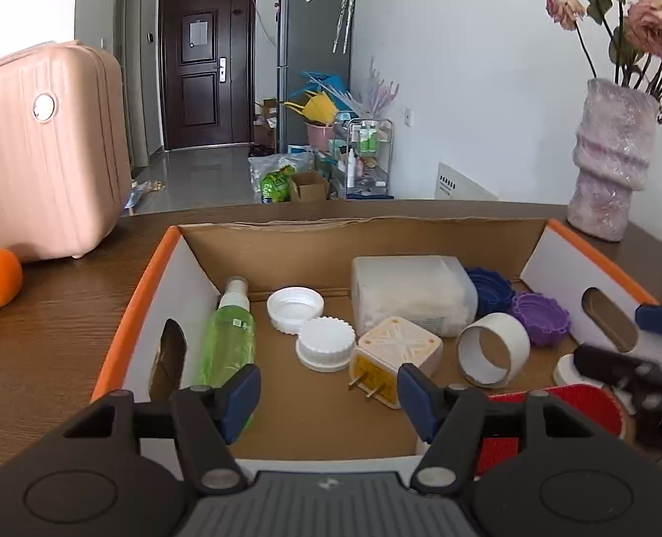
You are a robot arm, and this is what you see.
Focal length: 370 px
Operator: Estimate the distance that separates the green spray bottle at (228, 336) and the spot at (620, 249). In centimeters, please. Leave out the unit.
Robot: 54.5
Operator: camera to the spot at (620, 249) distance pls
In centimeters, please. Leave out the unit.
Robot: 42.8
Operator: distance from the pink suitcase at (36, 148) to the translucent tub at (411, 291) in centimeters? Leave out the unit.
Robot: 36.7
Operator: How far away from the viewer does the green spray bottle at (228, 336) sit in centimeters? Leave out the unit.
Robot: 21.7
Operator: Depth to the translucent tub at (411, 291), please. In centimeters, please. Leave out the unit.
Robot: 24.5
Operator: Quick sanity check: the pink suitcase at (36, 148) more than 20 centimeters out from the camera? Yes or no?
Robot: Yes.
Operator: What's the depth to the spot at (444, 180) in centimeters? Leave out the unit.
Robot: 138.2
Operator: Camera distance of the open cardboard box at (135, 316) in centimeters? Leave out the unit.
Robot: 16.0
